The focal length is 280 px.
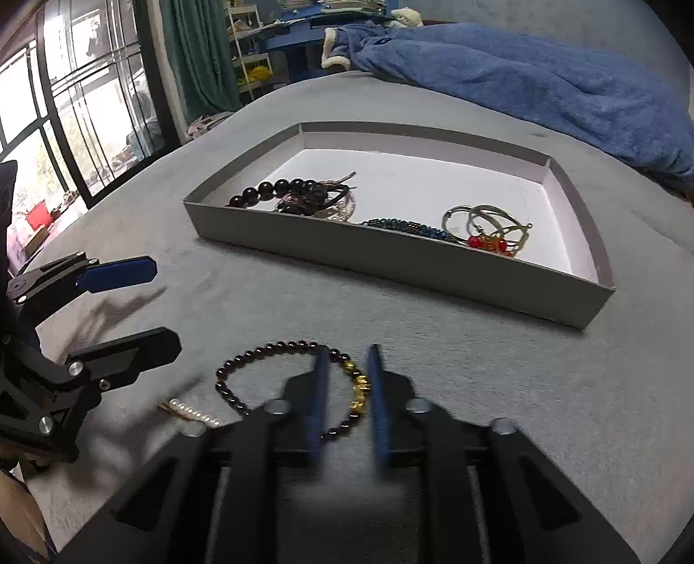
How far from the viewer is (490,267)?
12.2cm

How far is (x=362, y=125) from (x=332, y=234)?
0.642 ft

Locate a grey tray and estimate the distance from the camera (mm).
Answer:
[394, 263], 146 mm

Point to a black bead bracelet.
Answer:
(277, 193)

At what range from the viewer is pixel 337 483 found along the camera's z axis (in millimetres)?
88

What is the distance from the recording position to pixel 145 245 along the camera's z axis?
21.2 cm

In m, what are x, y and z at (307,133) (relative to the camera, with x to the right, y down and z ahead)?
(-0.048, -0.181, 0.298)

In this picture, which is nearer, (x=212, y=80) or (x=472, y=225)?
(x=472, y=225)

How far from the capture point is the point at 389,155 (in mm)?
278

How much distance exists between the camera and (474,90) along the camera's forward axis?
61.8 centimetres

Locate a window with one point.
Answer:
(58,106)

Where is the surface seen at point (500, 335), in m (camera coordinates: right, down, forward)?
(0.081, 0.028, 0.128)

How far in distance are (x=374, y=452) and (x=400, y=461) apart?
0.037 meters

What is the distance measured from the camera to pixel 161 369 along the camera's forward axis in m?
0.125

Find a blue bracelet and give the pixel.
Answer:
(407,227)

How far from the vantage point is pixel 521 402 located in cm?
10.1

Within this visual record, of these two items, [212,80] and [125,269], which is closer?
[125,269]

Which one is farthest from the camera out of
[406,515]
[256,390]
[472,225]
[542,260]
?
[472,225]

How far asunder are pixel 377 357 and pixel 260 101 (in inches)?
26.67

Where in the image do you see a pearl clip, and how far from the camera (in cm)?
(192, 411), 10.6 cm

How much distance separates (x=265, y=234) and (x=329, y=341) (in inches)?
3.20

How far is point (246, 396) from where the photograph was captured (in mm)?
116
